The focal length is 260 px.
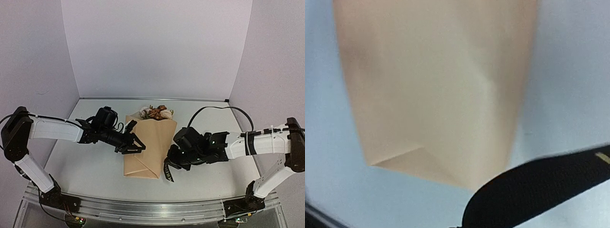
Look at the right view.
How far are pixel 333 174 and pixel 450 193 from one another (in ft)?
0.754

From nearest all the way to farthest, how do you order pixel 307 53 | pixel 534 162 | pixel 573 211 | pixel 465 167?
pixel 534 162, pixel 573 211, pixel 465 167, pixel 307 53

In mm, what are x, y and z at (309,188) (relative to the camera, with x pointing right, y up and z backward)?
(-295, -151, -455)

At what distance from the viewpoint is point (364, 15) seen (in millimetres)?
264

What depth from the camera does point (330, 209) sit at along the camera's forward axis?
40.3 centimetres

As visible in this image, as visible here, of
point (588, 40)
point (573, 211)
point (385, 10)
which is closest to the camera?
point (588, 40)

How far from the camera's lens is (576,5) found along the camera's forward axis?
5.65 inches

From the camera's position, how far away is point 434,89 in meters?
0.221

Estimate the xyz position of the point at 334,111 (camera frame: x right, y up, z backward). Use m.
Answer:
(-0.166, 0.002, -0.331)

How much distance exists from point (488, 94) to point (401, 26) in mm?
109

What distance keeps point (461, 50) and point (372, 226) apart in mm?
266

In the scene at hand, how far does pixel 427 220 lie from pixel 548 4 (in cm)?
22.4

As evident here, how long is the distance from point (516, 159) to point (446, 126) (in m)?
0.065

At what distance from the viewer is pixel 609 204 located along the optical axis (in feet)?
0.489

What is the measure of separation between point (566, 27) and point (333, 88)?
0.955ft

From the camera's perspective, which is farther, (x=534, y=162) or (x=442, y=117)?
(x=442, y=117)

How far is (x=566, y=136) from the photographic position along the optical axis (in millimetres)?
161

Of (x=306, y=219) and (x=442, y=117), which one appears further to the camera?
(x=306, y=219)

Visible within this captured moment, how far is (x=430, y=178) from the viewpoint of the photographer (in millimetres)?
239

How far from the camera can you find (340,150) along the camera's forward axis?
1.104ft

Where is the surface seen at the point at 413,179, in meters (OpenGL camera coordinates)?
(-0.044, -0.065, -0.255)

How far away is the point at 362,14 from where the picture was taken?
0.267 m

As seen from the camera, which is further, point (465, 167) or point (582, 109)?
point (465, 167)
